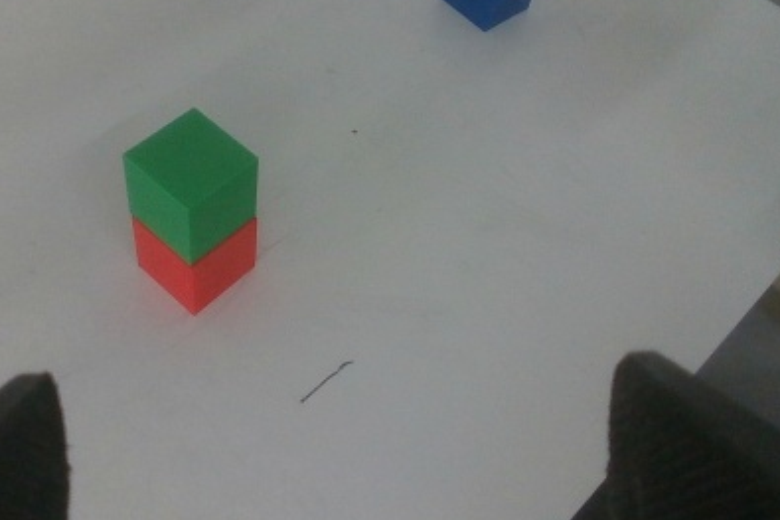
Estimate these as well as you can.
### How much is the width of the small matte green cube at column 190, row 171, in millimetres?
69 mm

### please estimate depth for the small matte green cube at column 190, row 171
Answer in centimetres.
46 cm

